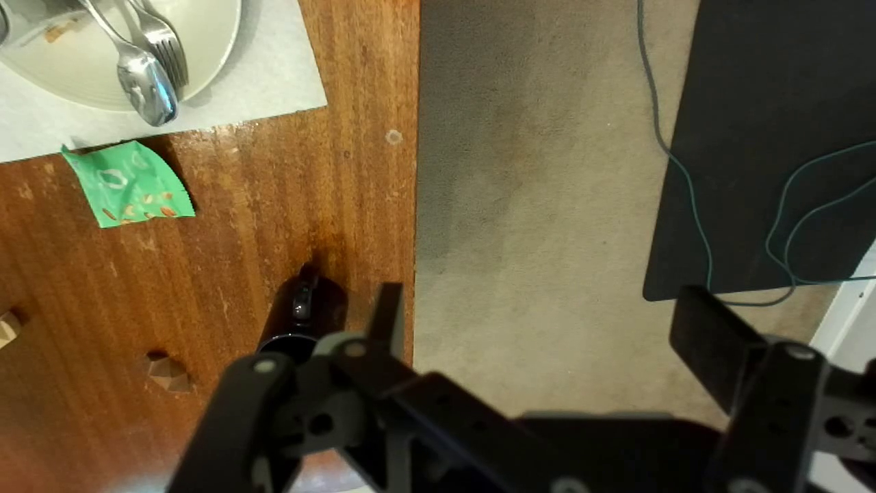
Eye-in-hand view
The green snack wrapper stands 1.1 inches high.
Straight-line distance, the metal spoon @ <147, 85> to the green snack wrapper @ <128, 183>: 4.2 inches.
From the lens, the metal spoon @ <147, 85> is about 15.6 inches away.
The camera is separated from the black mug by 19.1 inches.
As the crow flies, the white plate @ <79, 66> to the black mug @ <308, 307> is 10.8 inches.
